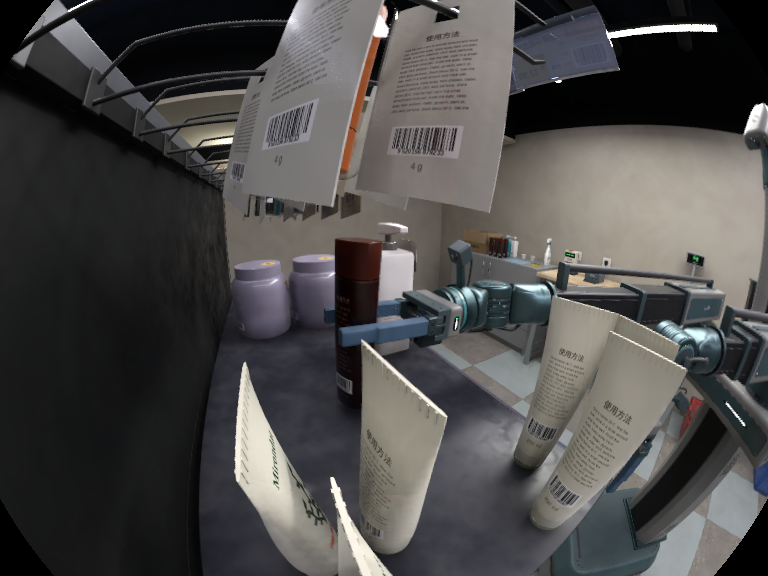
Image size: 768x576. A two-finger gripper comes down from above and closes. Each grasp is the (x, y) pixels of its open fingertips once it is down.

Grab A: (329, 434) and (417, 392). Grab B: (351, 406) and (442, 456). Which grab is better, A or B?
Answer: A

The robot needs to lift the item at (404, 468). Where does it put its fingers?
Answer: [[340, 389], [453, 476]]

